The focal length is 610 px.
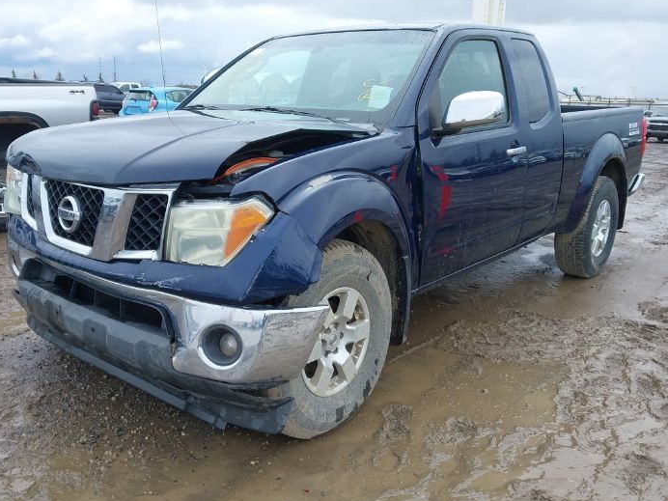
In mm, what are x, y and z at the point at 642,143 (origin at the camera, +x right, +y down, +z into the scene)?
(2797, -974, 5525)

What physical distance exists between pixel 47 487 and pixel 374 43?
8.94 feet

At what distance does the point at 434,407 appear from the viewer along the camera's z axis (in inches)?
121

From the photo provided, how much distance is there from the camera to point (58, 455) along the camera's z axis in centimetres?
257

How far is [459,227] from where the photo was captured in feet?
10.9

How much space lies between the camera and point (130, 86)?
1116 inches

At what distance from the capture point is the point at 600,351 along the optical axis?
3.81 meters

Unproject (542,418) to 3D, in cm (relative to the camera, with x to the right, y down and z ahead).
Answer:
(102, 82, 302)

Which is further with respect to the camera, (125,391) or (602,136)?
(602,136)

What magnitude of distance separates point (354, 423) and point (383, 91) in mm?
1658

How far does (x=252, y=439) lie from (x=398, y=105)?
1.73 metres

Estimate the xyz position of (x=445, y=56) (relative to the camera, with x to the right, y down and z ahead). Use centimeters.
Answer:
(60, -105, 327)

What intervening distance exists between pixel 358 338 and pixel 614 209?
3562 millimetres

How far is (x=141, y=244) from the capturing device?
2281mm

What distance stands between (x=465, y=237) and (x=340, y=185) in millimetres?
1201

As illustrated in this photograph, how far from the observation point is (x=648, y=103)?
2961 cm

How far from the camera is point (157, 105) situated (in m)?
15.1

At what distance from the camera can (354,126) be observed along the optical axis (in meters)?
2.88

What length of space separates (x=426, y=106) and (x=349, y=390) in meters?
1.44

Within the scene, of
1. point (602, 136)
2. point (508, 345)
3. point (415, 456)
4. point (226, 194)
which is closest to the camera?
point (226, 194)

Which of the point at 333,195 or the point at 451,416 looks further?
the point at 451,416

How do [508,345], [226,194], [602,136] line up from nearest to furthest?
1. [226,194]
2. [508,345]
3. [602,136]

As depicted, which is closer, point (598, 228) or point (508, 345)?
point (508, 345)
